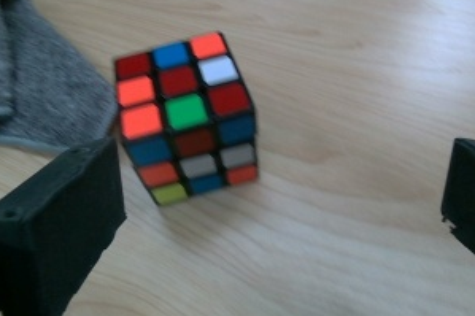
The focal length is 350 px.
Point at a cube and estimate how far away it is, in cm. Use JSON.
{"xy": [189, 116], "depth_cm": 14.0}
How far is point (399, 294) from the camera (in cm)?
14.8
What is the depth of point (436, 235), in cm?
16.2
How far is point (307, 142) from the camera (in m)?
0.198
